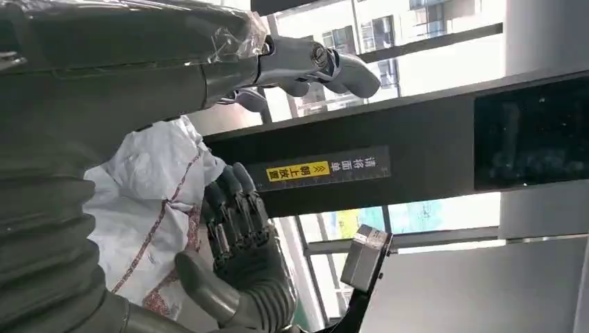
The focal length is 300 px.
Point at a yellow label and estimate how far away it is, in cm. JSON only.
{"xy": [313, 169], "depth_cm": 44.2}
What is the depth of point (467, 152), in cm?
38.9
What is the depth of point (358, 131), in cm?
40.4
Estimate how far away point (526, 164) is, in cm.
38.1
